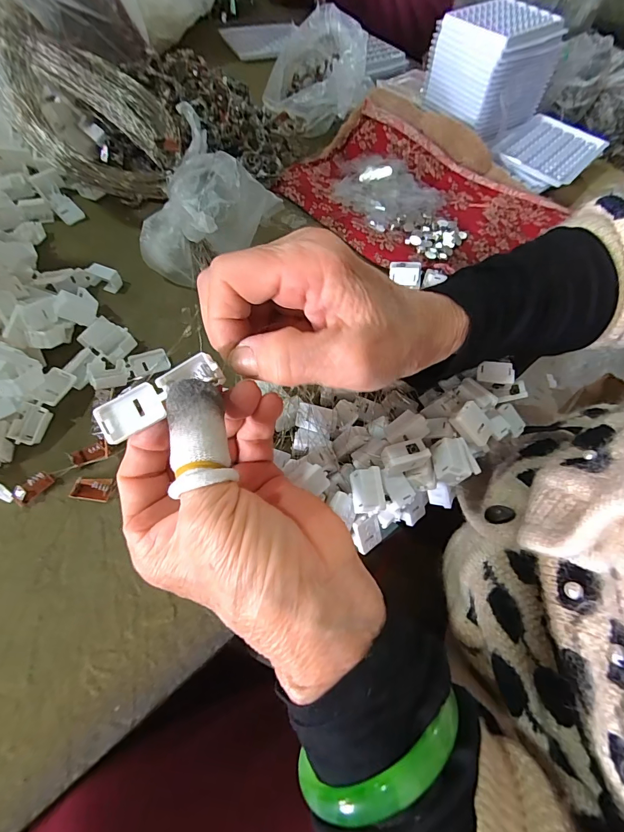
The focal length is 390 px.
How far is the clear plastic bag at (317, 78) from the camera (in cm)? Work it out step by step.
Edges: (345, 13), (275, 114)
Physical size ≈ 14.7 cm
Size in the image = √((345 - 275)² + (114 - 13)²) = 123 px
Distance = focal length · physical size / size in the image = 390 · 14.7 / 123 = 46.6 cm
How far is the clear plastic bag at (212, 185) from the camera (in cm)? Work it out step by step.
Edges: (178, 104), (278, 211)
Physical size ≈ 13.2 cm
Size in the image = √((278 - 178)² + (211 - 104)²) = 146 px
Distance = focal length · physical size / size in the image = 390 · 13.2 / 146 = 35.3 cm
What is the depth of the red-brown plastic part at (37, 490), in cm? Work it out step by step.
Edges: (14, 499), (54, 476)
Physical size ≈ 2.8 cm
Size in the image = √((54 - 14)² + (499 - 476)²) = 46 px
Distance = focal length · physical size / size in the image = 390 · 2.8 / 46 = 23.7 cm
